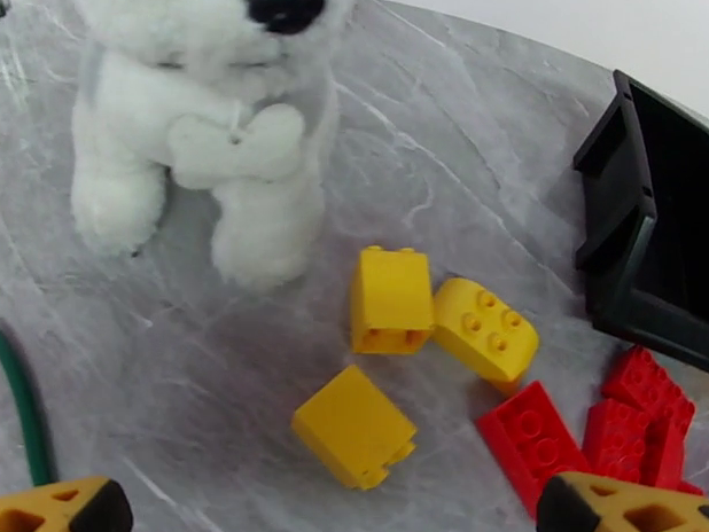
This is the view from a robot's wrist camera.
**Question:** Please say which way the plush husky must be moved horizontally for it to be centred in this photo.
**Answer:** Right.

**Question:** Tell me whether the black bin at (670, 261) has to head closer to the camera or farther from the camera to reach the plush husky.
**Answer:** Closer.

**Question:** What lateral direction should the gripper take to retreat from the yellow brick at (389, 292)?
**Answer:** Left.

